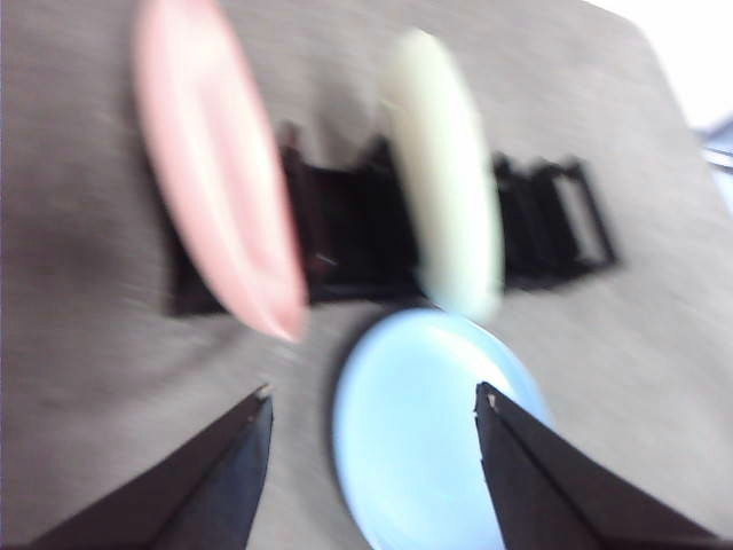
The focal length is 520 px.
[INFO] point (x=671, y=269) vs point (x=391, y=507) closest: point (x=391, y=507)
[INFO] point (x=523, y=17) vs point (x=442, y=362) closest: point (x=442, y=362)
[INFO] point (x=72, y=453) vs point (x=480, y=336) closest: point (x=72, y=453)
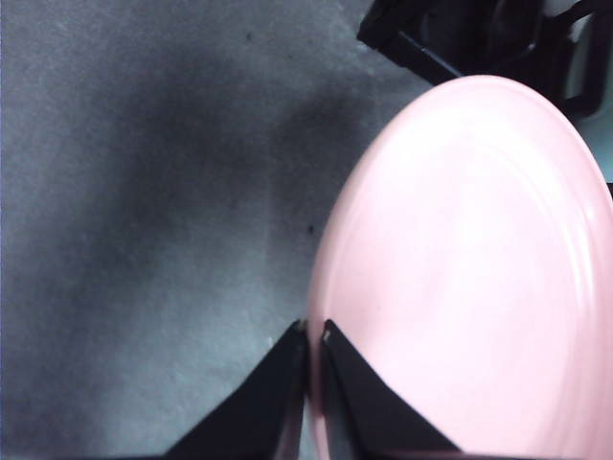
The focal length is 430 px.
[INFO] point (x=78, y=386) vs point (x=597, y=98) closest: point (x=78, y=386)
[INFO] point (x=446, y=207) vs point (x=225, y=390) closest: point (x=446, y=207)
[INFO] point (x=167, y=120) vs point (x=347, y=368) closest: point (x=347, y=368)
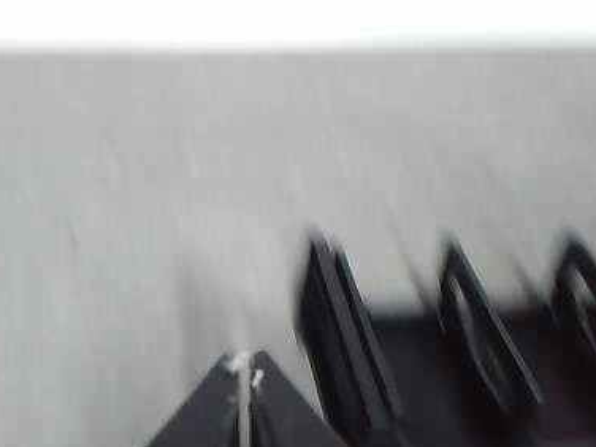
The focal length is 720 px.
[INFO] point (x=393, y=118) vs point (x=243, y=340) closest: point (x=243, y=340)
[INFO] point (x=379, y=97) vs point (x=324, y=301) closest: point (x=324, y=301)
[INFO] point (x=114, y=401) vs point (x=420, y=241) closest: point (x=114, y=401)
